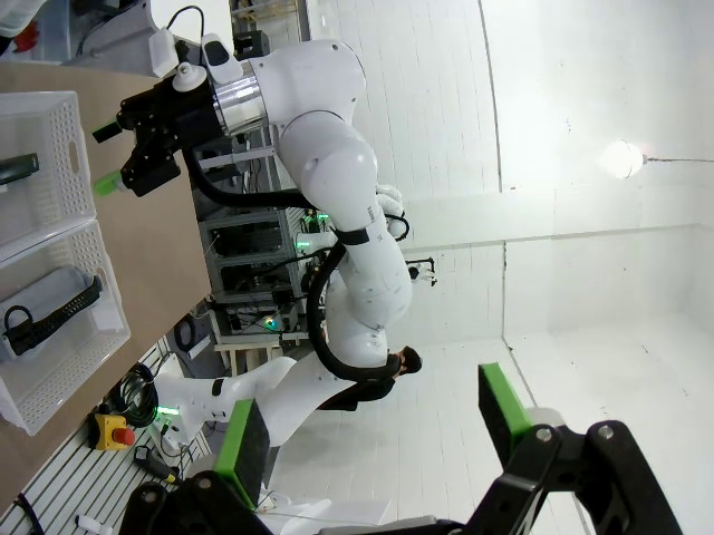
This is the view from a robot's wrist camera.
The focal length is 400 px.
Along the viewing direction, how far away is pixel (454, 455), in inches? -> 108.4
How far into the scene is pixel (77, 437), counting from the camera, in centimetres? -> 63.4
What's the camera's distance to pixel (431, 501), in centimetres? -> 240.0
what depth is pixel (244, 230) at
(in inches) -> 103.5
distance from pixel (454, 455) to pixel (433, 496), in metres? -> 0.420
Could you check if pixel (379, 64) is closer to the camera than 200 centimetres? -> nope
